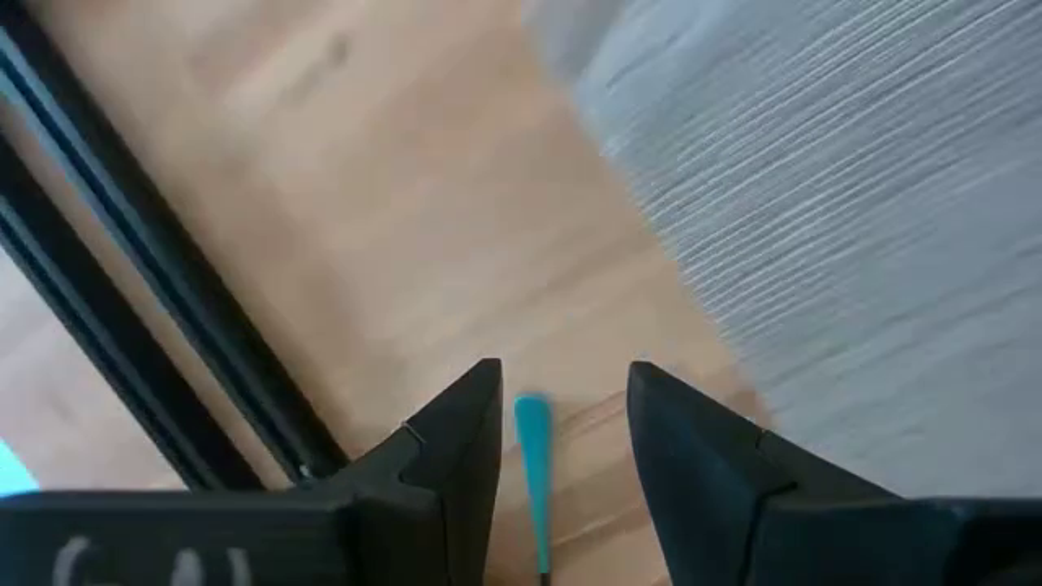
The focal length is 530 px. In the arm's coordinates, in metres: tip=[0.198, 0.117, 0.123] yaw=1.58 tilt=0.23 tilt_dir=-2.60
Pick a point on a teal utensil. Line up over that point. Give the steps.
Teal utensil: pixel (533, 417)
Where the gripper would land: (583, 296)
Offset right in the picture ≈ -0.024 m
Offset up in the picture ≈ -0.060 m
Picture right, in the arm's axes = (cos(yaw), sin(yaw)) = (cos(1.58), sin(1.58)) = (-0.009, 1.000)
Picture up, in the arm's axes = (-sin(yaw), cos(yaw)) = (-1.000, -0.009)
Move = offset right × picture right + offset up × picture up = -0.024 × (-0.009, 1.000) + (-0.060) × (-1.000, -0.009) = (0.060, -0.023) m
New position = tip + move = (0.198, 0.117) + (0.060, -0.023) = (0.258, 0.094) m
Distance to move = √(0.060² + (-0.023)²) = 0.064 m
Lined up to begin with (within 0.02 m)? 0.064 ≥ 0.02, so no
